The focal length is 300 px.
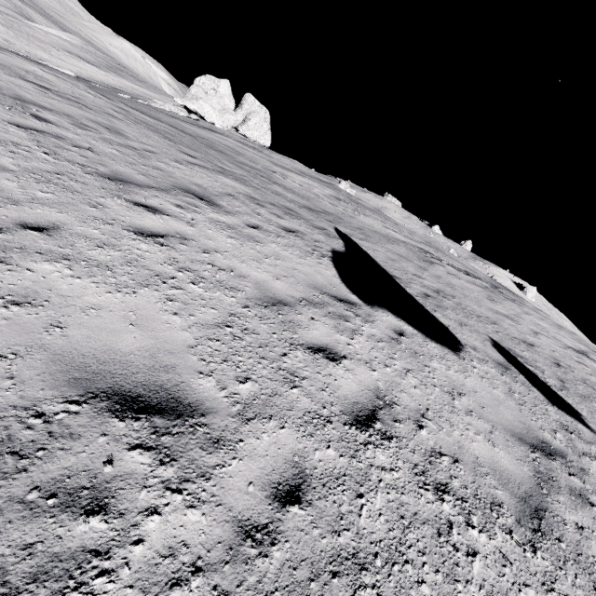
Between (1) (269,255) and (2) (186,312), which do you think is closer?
(2) (186,312)

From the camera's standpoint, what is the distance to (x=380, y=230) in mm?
16719

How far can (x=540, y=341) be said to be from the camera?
10930 millimetres

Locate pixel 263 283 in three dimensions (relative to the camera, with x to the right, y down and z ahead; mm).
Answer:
(-591, -244, 5043)

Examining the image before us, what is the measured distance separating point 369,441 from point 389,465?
0.28 meters

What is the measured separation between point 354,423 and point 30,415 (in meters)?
2.83

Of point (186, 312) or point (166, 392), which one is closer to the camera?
point (166, 392)

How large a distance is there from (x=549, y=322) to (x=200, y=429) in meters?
19.6

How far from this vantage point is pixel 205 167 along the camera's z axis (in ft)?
32.4

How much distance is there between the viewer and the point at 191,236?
530 cm

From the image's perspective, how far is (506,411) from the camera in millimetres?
5195

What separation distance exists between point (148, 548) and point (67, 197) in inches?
189

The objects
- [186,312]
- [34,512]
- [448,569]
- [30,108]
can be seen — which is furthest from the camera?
[30,108]

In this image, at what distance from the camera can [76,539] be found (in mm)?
1654

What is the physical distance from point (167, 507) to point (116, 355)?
1.37m

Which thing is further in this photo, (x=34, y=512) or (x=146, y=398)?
(x=146, y=398)

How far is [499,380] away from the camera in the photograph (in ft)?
20.3

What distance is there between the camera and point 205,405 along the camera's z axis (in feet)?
8.77

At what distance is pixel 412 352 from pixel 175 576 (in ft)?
15.4

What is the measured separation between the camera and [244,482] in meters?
2.28

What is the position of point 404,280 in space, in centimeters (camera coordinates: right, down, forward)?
(347, -56, 970)

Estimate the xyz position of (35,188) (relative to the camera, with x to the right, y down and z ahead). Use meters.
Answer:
(-3.79, -1.58, 4.31)

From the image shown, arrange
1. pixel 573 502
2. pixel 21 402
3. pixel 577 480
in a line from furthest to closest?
pixel 577 480 > pixel 573 502 > pixel 21 402
